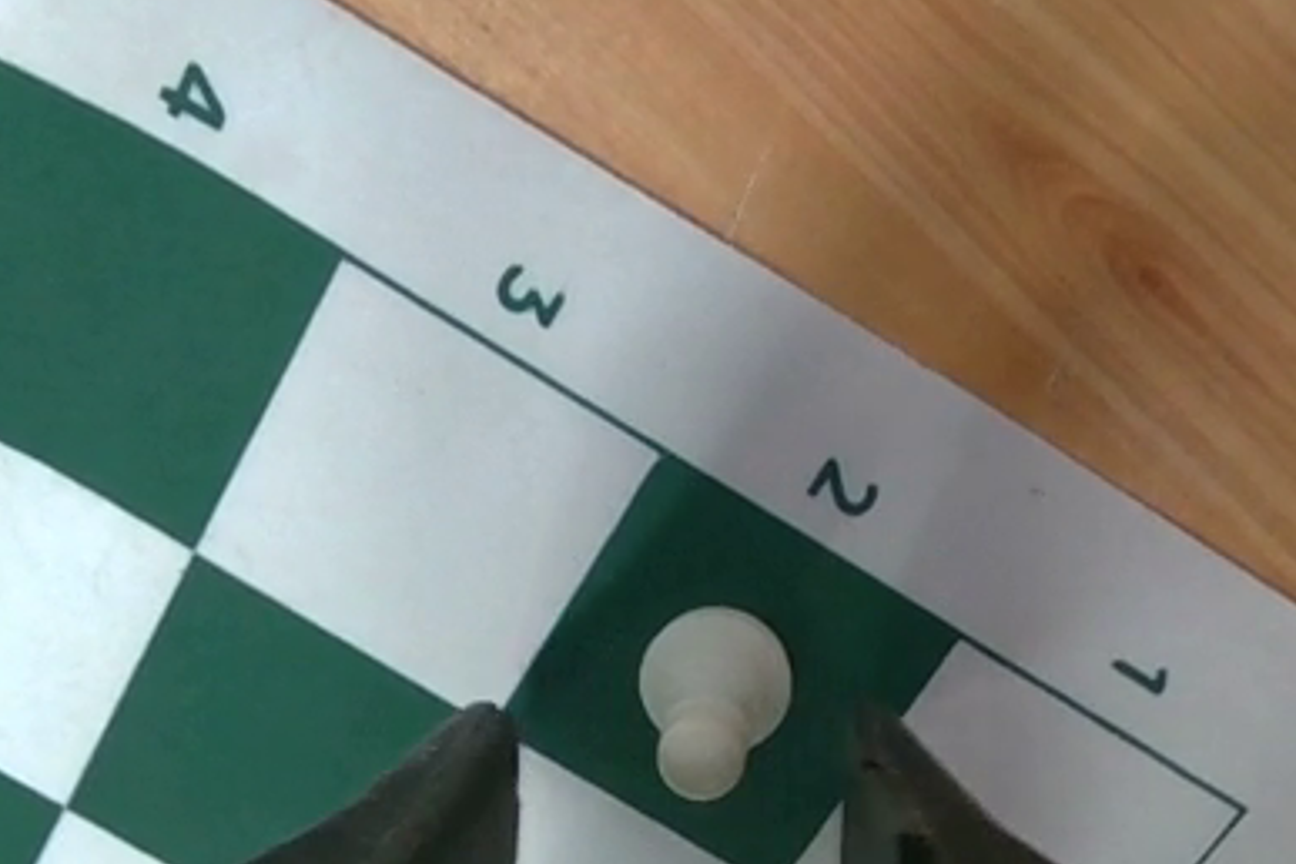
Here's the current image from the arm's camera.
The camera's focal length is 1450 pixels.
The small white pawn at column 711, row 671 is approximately 1.6 centimetres in width.
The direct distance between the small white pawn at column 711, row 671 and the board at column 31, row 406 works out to 7.6 centimetres.
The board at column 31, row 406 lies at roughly 15.0 centimetres from the camera.
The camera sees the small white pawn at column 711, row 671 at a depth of 15.2 centimetres.
